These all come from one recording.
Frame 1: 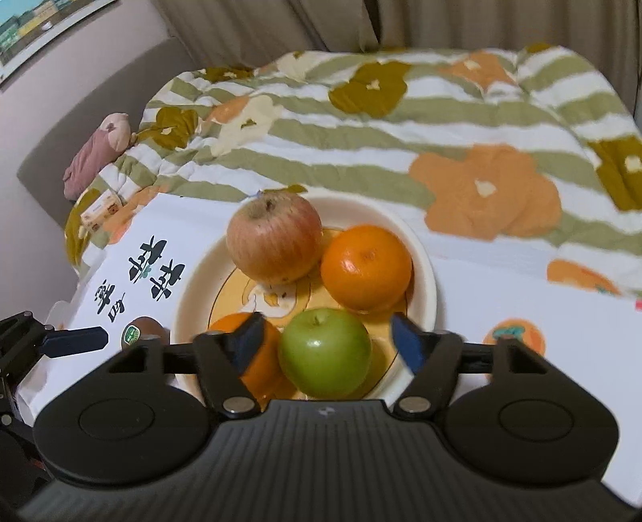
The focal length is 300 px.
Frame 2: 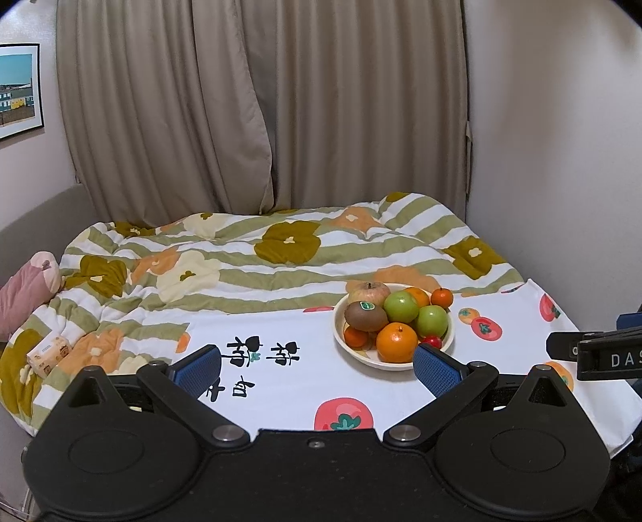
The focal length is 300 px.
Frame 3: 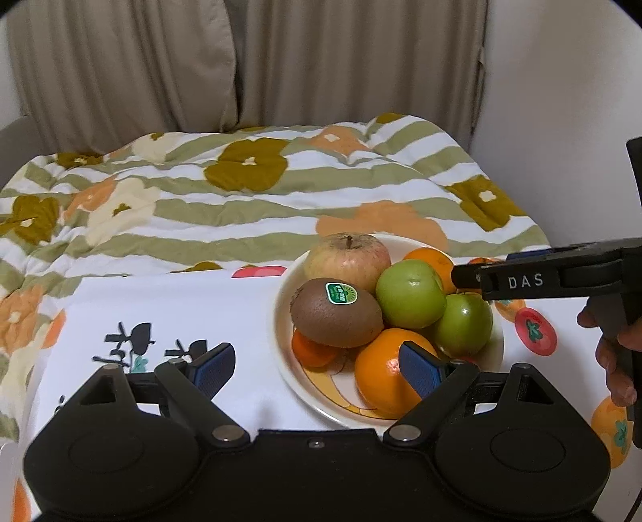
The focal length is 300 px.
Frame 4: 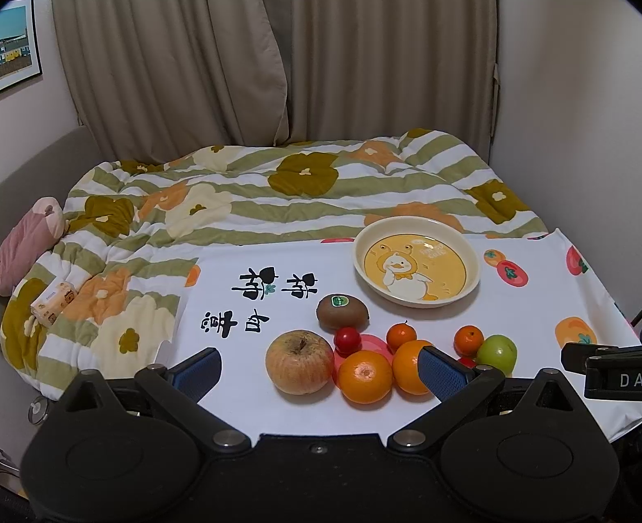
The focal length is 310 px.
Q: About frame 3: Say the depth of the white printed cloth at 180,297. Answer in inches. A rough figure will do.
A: 11
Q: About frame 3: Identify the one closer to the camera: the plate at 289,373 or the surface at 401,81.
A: plate at 289,373
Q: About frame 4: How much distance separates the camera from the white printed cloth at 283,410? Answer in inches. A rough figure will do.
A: 12
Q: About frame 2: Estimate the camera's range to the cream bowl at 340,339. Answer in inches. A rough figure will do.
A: 17
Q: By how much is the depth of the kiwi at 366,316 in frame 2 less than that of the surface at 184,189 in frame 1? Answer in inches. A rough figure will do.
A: 15
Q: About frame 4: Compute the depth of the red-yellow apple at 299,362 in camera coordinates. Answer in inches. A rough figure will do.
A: 11
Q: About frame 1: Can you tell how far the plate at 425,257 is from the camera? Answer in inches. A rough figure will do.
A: 7
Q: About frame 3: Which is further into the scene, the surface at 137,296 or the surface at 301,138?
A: surface at 301,138
